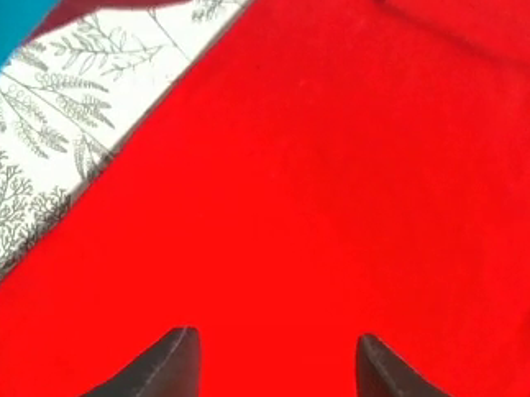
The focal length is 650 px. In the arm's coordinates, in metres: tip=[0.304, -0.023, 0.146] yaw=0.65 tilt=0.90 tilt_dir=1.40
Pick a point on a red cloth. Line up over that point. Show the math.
Red cloth: at (406, 155)
Where the gripper would land: (35, 235)
Gap right in the picture ≈ 0.220 m
Gap up in the picture ≈ 0.011 m
Picture right, in the arm's axes = (cos(yaw), sin(yaw)) = (cos(0.65), sin(0.65)) = (0.796, 0.605)
Picture up, in the arm's axes = (-sin(yaw), cos(yaw)) = (-0.605, 0.796)
Move = gap right × picture right + gap up × picture up = 0.220 × (0.796, 0.605) + 0.011 × (-0.605, 0.796) = (0.168, 0.142) m
Target = tip + move = (0.304, -0.023) + (0.168, 0.142) = (0.472, 0.119) m
Distance to move = √(0.168² + 0.142²) = 0.220 m
Already lined up (within 0.02 m)? 0.220 ≥ 0.02, so no
